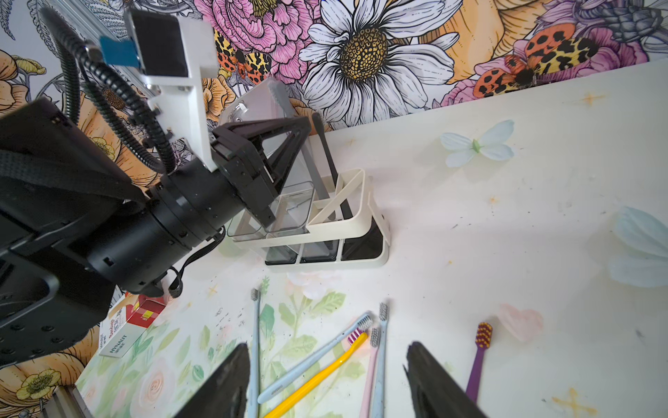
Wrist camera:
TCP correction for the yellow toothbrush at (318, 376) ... Left by 0.5 inches, then down by 8.4 inches.
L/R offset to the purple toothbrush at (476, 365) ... Right by 5.9 inches.
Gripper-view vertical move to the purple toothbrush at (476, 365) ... Down.
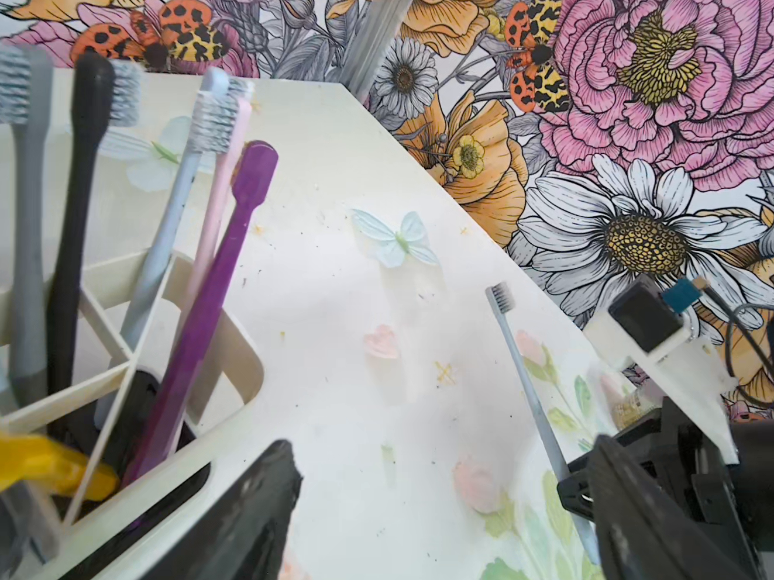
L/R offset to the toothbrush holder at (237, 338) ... Left by 3.5 inches.
